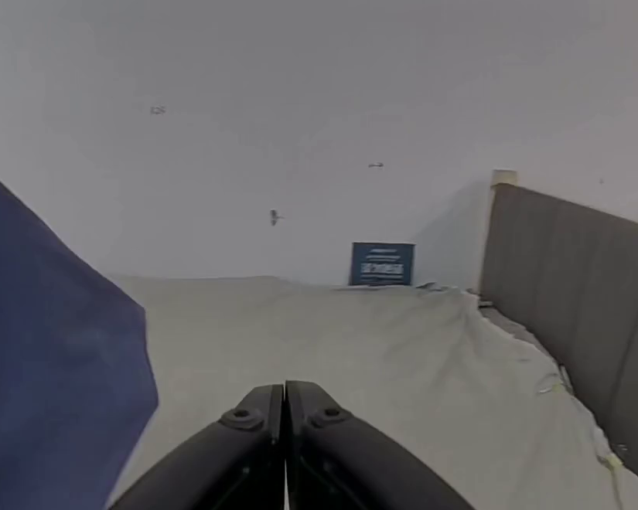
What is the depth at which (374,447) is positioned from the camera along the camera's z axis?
80 mm

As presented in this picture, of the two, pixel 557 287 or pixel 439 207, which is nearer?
pixel 557 287

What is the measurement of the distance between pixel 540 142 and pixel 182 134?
3.396 ft

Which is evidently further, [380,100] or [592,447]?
[380,100]

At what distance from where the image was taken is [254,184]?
117.4 centimetres

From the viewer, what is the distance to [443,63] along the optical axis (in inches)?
43.37

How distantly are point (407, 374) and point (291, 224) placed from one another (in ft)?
1.965

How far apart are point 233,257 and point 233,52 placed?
0.569 m

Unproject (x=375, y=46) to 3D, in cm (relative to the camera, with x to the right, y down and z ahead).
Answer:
(15.8, -55.5, 108.5)

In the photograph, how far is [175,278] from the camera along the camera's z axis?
1.163 m

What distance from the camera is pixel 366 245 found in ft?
4.035

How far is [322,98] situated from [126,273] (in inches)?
29.97

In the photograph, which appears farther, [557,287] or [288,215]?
[288,215]

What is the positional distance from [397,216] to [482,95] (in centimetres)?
42.5

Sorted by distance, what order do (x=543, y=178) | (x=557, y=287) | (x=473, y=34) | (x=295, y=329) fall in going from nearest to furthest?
(x=557, y=287)
(x=295, y=329)
(x=473, y=34)
(x=543, y=178)

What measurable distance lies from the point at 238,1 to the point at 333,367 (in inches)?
37.52

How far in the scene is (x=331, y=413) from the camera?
0.094 metres

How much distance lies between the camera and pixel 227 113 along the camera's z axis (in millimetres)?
1120

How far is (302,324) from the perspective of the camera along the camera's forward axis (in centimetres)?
92.8

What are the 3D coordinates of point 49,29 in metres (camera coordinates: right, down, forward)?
(-0.804, -0.653, 1.023)

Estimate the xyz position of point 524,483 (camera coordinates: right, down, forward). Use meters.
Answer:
(0.255, 0.290, 0.469)

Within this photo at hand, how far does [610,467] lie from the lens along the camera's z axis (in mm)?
457

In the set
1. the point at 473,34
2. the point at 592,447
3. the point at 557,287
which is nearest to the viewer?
the point at 592,447
